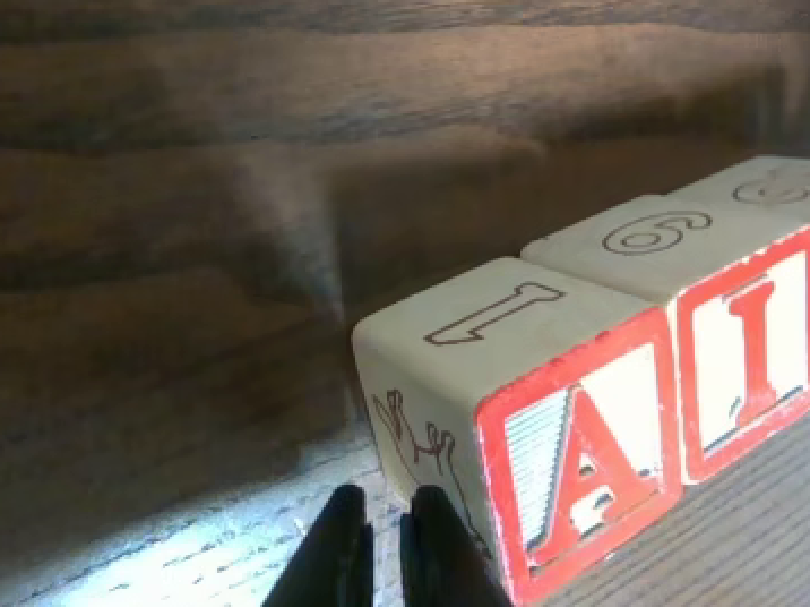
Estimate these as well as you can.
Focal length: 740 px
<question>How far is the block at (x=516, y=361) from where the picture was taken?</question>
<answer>83 mm</answer>
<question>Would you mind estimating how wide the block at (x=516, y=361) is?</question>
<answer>41 mm</answer>
